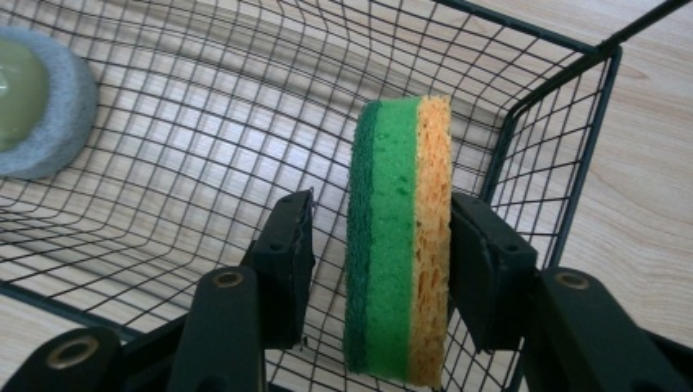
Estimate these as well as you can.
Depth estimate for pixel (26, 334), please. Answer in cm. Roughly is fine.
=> Approximately 19 cm.
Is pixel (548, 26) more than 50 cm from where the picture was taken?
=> No.
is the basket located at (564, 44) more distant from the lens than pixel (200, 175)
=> No.
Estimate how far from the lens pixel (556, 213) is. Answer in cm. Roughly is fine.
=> 19 cm.
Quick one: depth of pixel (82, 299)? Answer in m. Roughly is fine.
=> The depth is 0.19 m.
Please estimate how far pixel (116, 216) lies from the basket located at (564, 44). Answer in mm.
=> Around 226 mm.
